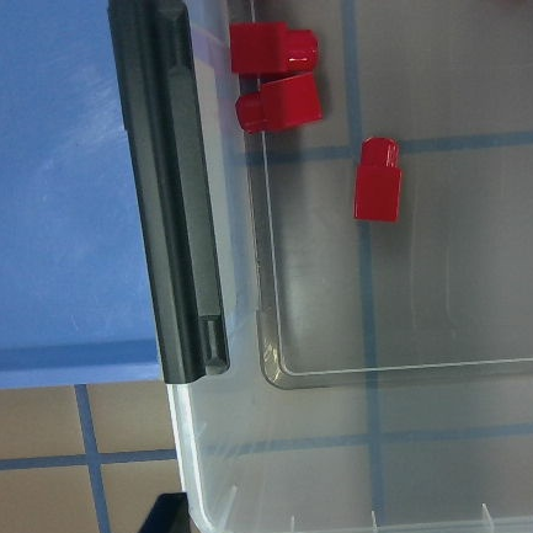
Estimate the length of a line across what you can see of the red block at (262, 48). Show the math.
Physical size ≈ 6.0 cm
Endpoints: (230, 48), (316, 48)
Apparent size = 316 - 230 = 86 px
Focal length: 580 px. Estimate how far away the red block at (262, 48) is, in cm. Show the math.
Distance = focal length · physical size / apparent size = 580 · 6.0 / 86 = 40.5 cm
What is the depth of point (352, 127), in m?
0.43
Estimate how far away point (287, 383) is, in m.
0.48
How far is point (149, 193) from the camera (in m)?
0.26
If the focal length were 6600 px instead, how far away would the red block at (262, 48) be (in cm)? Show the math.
Distance = focal length · physical size / apparent size = 6600 · 6.0 / 86 = 460.5 cm
